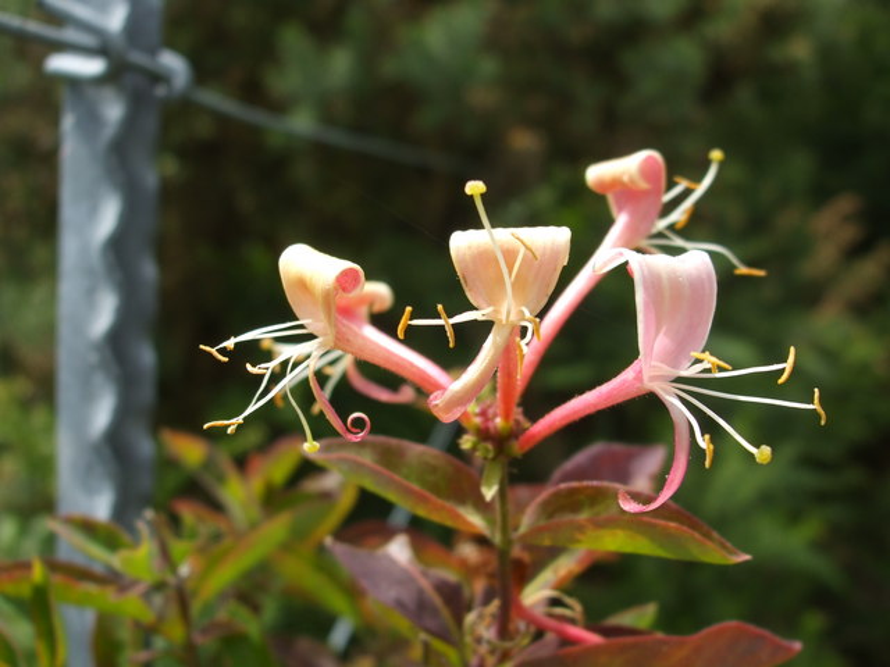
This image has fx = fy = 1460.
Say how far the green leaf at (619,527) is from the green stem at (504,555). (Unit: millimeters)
14 millimeters or so.

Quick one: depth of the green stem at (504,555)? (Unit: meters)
0.14 meters, roughly.

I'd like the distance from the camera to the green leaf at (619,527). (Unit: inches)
5 inches or so.

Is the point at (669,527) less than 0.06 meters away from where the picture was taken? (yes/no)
no

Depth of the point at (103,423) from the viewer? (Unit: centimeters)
Estimated at 19 centimeters.

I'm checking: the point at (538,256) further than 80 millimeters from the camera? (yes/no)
yes

